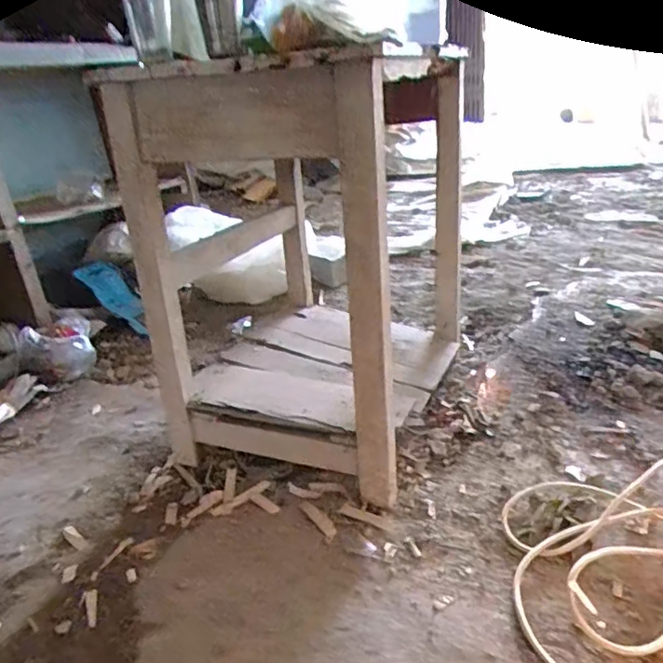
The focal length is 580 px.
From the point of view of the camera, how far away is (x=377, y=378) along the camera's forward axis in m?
0.889

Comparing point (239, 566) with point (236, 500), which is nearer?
point (239, 566)

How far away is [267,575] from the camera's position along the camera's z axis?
2.959 ft

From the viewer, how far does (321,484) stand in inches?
41.30

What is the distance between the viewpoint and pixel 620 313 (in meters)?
1.534

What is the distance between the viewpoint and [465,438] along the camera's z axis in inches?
45.19

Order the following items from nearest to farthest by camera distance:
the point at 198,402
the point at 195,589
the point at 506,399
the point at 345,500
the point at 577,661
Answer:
the point at 577,661 → the point at 195,589 → the point at 345,500 → the point at 198,402 → the point at 506,399

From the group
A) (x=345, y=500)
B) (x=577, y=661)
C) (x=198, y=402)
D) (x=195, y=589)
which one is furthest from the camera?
(x=198, y=402)

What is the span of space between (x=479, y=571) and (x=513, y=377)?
563mm

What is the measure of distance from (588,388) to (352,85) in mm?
851

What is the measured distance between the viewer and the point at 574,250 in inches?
84.82

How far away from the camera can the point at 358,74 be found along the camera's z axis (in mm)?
736

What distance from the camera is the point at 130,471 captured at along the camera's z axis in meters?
1.175

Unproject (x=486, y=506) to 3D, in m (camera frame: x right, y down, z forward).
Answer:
(0.260, 0.293, 0.972)

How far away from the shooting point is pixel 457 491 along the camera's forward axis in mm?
1010

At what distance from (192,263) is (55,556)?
553 mm

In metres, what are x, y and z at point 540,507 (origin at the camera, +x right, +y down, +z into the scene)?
(0.339, 0.286, 0.940)

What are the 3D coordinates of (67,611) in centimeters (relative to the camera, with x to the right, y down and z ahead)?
(-39.4, 41.8, 86.6)

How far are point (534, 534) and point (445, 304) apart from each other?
0.615 m

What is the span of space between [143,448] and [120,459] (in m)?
0.051

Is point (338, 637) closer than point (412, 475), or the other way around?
point (338, 637)

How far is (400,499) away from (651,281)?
1221 mm

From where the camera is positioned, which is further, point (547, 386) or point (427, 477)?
point (547, 386)
